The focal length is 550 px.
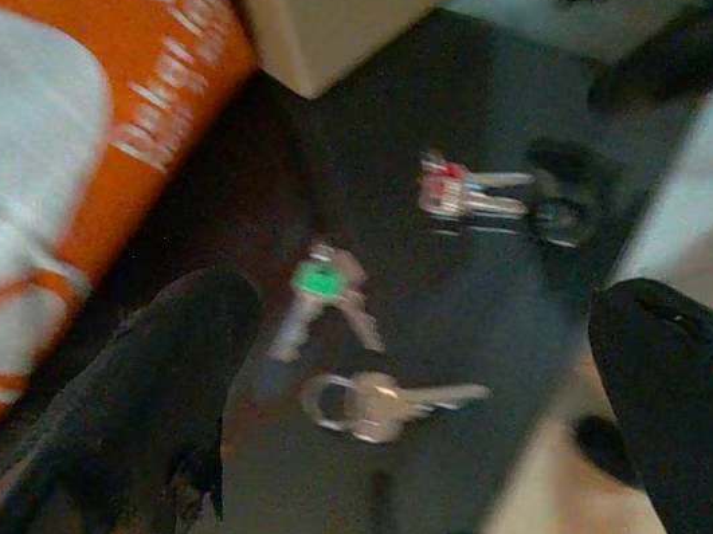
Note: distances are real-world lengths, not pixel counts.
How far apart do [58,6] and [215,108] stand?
109mm

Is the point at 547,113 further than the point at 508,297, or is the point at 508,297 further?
the point at 547,113

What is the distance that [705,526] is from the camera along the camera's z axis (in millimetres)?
68

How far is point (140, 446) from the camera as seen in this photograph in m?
0.062

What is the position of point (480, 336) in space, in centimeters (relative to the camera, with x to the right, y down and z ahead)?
(5.5, 3.1, 24.3)

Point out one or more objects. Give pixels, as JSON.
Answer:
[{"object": "ring", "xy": [313, 388]}]

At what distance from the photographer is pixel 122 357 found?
6.8 centimetres

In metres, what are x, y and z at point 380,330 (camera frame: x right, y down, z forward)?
(0.011, 0.029, 0.250)

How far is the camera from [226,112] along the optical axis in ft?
1.070

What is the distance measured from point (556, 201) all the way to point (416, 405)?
0.122 meters

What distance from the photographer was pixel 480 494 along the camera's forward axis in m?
0.216

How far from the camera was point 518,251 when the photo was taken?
25.8 cm

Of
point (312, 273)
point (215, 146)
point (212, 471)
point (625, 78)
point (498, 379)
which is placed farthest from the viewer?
point (215, 146)

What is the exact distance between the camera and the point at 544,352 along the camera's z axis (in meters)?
0.237

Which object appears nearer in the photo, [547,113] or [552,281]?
[552,281]

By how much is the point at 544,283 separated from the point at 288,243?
12.7cm

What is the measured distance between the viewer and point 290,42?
0.285 meters

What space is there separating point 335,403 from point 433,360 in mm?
47
